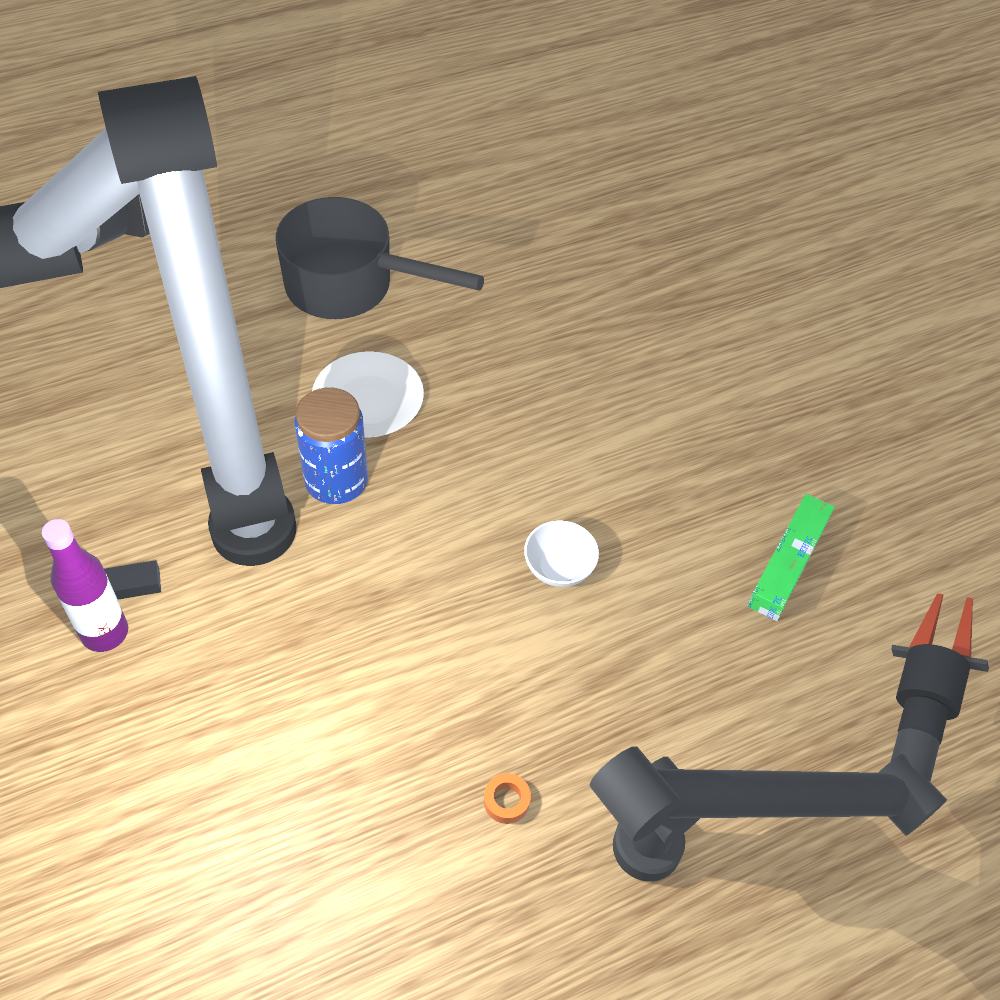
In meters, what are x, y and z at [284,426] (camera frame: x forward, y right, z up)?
(1.723, -0.308, 0.105)

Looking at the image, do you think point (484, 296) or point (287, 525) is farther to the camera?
point (484, 296)

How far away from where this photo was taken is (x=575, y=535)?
5.279ft

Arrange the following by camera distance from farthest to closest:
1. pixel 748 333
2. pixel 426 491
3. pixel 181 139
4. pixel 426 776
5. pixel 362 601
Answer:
pixel 748 333 → pixel 426 491 → pixel 362 601 → pixel 426 776 → pixel 181 139

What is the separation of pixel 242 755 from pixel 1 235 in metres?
0.65

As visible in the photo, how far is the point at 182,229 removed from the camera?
1.22 metres

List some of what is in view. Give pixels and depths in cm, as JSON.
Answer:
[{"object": "box", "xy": [790, 557], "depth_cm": 158.4}, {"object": "jar", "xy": [331, 445], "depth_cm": 153.8}]

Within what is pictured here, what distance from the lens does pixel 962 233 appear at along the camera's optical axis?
6.586 feet

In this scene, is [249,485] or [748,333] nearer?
[249,485]

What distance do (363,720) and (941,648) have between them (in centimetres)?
68.8

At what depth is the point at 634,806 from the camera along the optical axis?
3.685 ft

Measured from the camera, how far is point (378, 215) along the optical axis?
6.054 feet

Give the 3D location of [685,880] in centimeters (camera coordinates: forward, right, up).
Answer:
(137.2, 21.1, -43.3)

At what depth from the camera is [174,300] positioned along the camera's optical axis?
1.29 m

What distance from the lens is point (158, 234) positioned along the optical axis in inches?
48.21

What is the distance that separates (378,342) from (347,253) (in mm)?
194

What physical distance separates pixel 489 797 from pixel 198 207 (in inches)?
28.62

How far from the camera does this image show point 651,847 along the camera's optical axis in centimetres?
132.4
